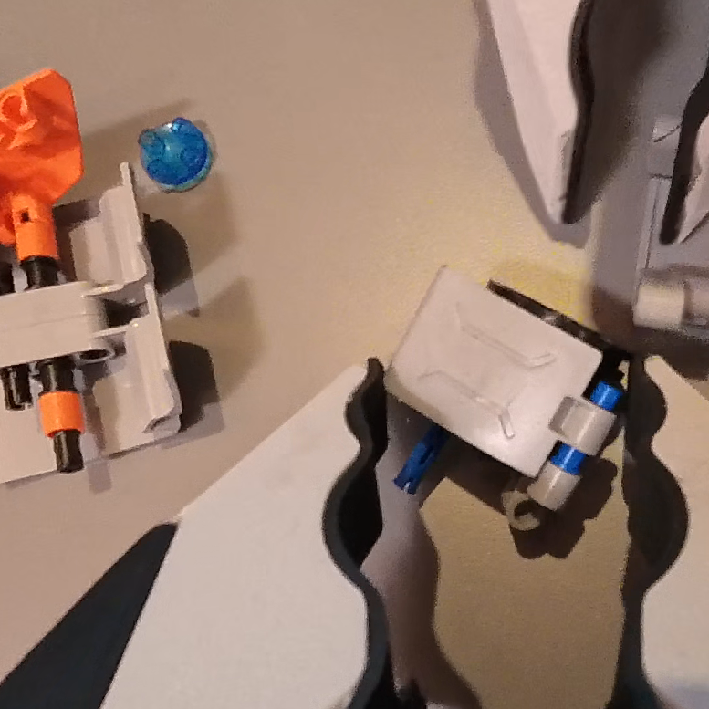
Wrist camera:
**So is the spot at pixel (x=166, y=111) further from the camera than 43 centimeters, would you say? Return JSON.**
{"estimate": false}

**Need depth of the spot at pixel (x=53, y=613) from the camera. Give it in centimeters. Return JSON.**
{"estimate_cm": 16.8}

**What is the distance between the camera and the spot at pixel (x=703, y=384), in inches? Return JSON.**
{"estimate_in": 5.6}

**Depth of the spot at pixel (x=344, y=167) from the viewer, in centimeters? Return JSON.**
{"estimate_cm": 18.0}

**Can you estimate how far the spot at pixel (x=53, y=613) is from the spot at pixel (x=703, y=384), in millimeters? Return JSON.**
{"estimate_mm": 147}

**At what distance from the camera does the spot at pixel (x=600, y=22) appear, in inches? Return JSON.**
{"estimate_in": 6.8}

